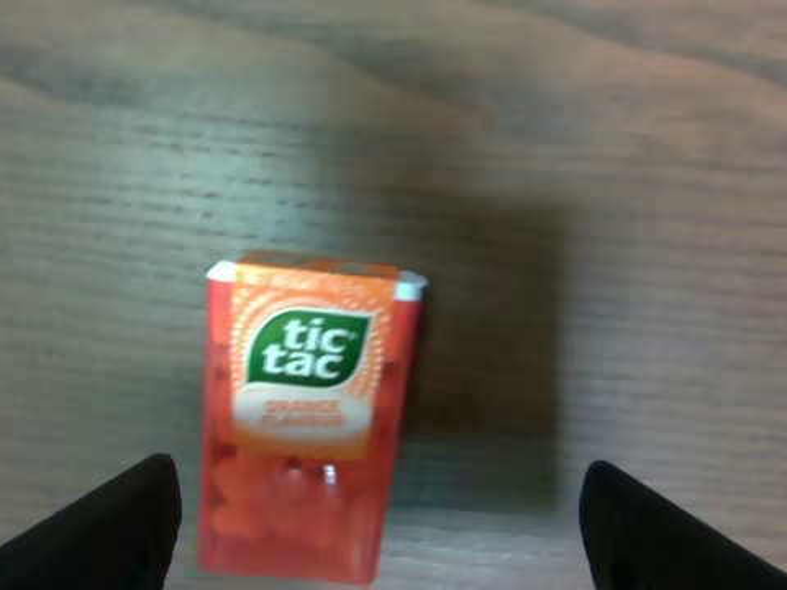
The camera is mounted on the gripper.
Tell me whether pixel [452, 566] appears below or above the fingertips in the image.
below

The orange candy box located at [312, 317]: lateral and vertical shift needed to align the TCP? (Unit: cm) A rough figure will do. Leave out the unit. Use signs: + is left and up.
1, 3

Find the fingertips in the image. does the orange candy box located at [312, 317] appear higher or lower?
higher

